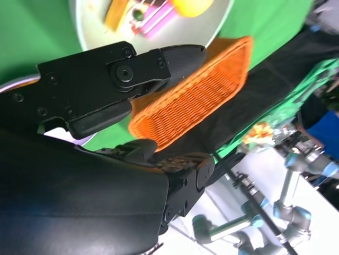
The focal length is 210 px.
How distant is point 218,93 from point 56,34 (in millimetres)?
379

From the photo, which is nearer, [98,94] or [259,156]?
[98,94]

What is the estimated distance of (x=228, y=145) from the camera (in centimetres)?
94.2

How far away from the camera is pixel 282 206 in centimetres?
141.8

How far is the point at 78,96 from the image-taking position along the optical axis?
7.1cm

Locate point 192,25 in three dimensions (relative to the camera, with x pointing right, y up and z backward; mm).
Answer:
(33, 158, -320)

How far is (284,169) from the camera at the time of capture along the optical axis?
174.7 centimetres

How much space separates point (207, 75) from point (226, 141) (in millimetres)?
464

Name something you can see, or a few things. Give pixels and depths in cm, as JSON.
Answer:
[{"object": "basket", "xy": [196, 101], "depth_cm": 51.7}, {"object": "bowl", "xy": [180, 33], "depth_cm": 33.0}]

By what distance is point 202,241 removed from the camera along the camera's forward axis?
4.190ft

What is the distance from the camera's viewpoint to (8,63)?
236mm

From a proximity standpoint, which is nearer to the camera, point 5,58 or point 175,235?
point 5,58

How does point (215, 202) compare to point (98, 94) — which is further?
point (215, 202)

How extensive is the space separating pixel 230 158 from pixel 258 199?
1.317 feet

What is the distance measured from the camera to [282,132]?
92.4 cm

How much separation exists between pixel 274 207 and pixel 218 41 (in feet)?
4.799

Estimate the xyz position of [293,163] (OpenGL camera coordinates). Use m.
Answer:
(0.811, -0.244, -1.361)

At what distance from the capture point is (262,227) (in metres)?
1.419
